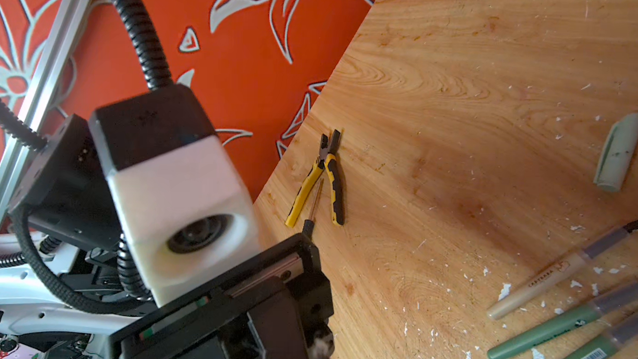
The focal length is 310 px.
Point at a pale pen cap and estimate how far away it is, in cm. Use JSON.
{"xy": [619, 151], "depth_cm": 23.4}
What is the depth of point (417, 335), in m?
0.32
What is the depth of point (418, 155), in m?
0.39
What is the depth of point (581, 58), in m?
0.29
